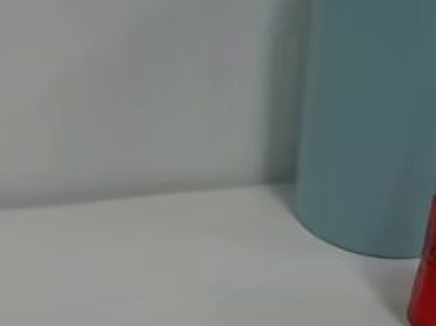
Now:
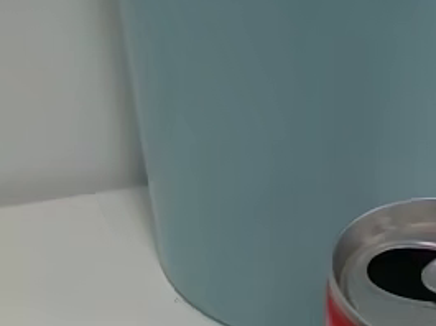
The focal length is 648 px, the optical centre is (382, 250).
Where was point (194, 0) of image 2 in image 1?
[359, 98]
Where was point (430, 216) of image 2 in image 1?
out of view
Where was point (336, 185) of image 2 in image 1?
[408, 177]
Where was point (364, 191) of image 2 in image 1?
[420, 180]
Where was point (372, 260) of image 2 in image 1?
out of view
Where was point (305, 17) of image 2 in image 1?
[405, 107]
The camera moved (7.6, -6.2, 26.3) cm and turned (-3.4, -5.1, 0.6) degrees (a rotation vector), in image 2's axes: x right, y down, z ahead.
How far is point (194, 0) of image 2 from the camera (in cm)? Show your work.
In image 1: (359, 98)
Lens distortion: small
With the camera's turn undone = (359, 98) rotated by (3.4, 5.1, -0.6) degrees = (415, 57)
Disparity in x = 415 - 194 = 221 px
Pixels from centre = 415 - 382 = 33 px
Depth = (focal length * move right - pixels from centre * move ahead) / disparity = (648 * 7.6 - 33 * 26.3) / 221 = (4924.8 - 867.9) / 221 = 4056.9 / 221 = 18.4 cm
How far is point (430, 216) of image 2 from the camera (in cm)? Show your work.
In image 1: out of view, so can't triangulate
Depth by eye ≈ 14.3 cm
